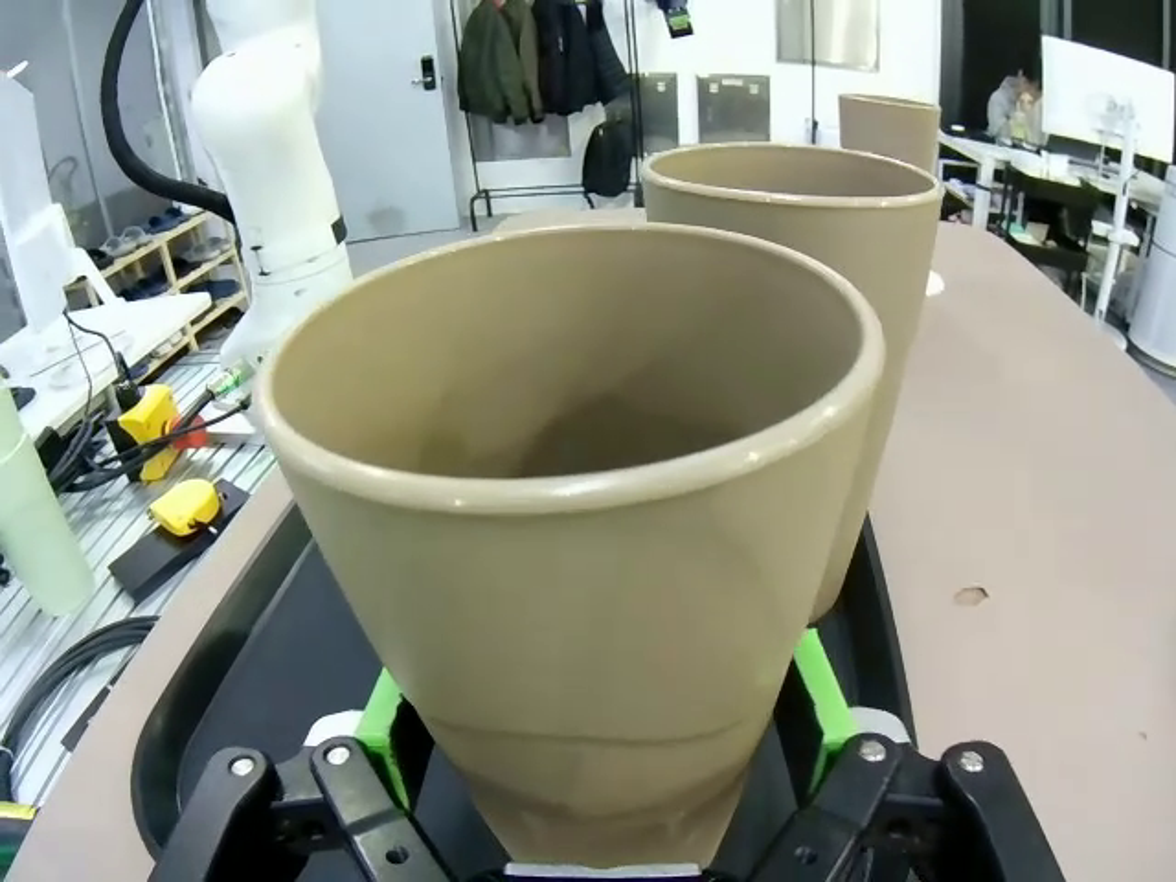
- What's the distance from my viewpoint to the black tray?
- Around 24 centimeters.
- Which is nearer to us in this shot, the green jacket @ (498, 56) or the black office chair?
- The black office chair.
